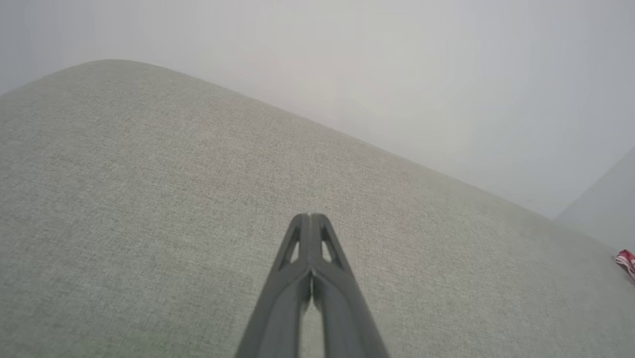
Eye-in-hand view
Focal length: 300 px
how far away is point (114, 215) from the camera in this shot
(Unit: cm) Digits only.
20.3
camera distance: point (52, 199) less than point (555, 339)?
yes
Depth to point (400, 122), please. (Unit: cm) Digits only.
63.6
